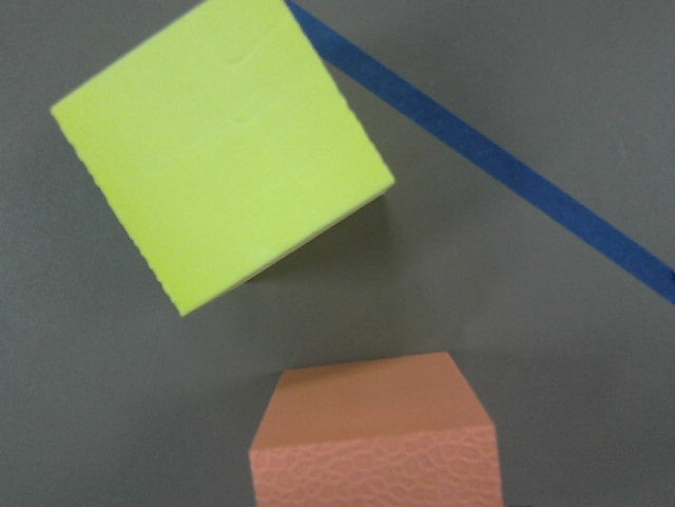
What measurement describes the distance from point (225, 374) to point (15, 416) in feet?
0.288

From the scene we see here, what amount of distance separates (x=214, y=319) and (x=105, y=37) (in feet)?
0.364

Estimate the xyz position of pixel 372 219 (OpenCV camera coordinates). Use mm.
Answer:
(13, -13, 177)

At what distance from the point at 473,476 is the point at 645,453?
10.1 centimetres

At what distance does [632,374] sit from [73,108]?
19.6cm

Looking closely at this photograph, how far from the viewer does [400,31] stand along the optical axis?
6.76 inches

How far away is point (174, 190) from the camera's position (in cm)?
11.9

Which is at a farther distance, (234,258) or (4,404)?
(4,404)

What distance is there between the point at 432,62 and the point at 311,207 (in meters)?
0.088

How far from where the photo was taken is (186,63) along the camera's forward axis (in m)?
0.116

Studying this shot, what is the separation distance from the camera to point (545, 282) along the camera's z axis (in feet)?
0.576

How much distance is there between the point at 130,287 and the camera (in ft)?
0.610

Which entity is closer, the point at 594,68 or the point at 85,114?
the point at 85,114

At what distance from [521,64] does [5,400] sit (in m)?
0.233

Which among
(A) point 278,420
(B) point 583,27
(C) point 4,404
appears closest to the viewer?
(A) point 278,420

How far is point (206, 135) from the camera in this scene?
117mm

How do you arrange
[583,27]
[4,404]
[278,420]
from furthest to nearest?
[4,404] > [583,27] > [278,420]

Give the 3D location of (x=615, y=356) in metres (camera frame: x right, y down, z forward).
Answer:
(0.100, 0.036, 0.176)

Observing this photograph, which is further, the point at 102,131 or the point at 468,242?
the point at 468,242

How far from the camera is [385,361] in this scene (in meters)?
0.179

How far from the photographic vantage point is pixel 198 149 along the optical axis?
11.7 centimetres

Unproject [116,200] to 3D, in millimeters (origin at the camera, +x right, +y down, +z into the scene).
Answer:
(-54, -14, 120)

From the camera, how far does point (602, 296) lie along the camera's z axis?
6.87 inches
